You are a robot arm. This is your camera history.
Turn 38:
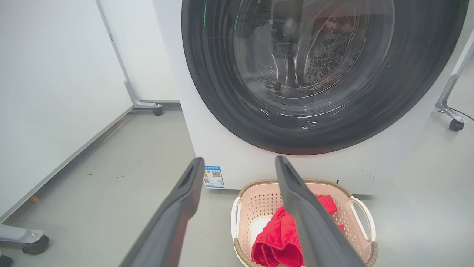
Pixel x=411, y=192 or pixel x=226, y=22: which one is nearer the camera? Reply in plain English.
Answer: It's pixel x=226, y=22.
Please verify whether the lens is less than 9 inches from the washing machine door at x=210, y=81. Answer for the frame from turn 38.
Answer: no
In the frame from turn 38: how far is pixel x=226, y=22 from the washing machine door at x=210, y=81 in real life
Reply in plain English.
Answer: 4 inches
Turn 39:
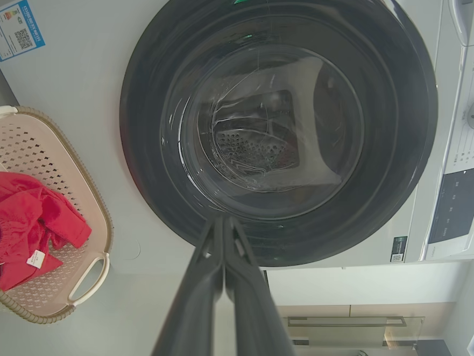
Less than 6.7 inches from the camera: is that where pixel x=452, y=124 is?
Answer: no
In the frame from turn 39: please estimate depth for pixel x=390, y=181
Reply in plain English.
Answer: Depth: 15 inches.
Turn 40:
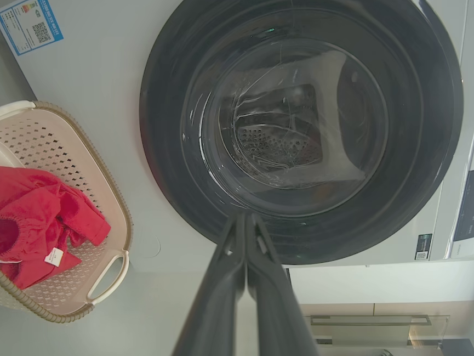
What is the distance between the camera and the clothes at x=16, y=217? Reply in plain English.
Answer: 13 inches or so.
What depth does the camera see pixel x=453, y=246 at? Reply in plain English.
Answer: 17 inches.
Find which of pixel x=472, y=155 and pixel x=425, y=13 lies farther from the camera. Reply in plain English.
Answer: Pixel x=472, y=155 lies farther out.
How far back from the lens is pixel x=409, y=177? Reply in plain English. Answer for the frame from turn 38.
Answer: About 24 inches.
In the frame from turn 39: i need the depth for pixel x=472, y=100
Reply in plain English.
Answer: It's roughly 13 inches from the lens.
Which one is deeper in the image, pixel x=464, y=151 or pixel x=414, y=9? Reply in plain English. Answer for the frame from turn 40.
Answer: Pixel x=464, y=151, I'd say.
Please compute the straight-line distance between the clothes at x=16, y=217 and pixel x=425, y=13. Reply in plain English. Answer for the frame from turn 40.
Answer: That's roughly 20 inches.
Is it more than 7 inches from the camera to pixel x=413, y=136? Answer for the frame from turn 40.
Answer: yes
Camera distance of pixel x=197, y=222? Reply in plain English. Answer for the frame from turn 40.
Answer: About 18 inches.
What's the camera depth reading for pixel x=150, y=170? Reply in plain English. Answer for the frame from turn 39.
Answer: Estimated at 16 inches.
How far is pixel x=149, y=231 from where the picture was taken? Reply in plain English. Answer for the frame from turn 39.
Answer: Roughly 21 inches from the viewpoint.
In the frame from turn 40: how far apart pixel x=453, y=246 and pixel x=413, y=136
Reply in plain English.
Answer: About 9 inches.
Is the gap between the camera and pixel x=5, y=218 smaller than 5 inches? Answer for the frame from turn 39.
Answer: no
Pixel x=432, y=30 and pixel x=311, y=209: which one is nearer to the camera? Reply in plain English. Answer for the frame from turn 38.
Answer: That would be pixel x=311, y=209.
